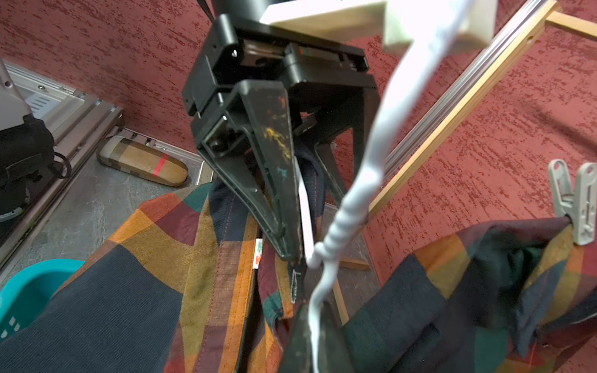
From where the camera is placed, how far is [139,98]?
1.990 feet

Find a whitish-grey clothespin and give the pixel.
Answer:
(577, 203)

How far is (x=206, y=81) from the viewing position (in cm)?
12.4

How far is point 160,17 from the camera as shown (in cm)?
50.6

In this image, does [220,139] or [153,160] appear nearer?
[220,139]

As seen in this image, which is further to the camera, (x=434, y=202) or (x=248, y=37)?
(x=434, y=202)

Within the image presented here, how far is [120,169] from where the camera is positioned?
511 millimetres

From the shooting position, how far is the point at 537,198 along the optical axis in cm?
45.7

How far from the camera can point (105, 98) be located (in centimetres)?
60.0

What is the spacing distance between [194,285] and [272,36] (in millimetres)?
141

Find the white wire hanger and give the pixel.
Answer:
(345, 227)

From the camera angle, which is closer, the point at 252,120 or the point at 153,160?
the point at 252,120

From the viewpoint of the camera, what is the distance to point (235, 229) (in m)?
0.175

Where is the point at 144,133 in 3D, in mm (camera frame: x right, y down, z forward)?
(-393, -127, 667)

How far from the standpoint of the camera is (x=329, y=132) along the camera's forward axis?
0.173 metres

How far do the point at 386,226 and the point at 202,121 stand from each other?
2.379 ft

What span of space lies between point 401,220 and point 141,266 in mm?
682

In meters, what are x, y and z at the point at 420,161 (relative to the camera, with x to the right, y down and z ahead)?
(0.232, -0.046, 0.469)

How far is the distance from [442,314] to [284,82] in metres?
0.212
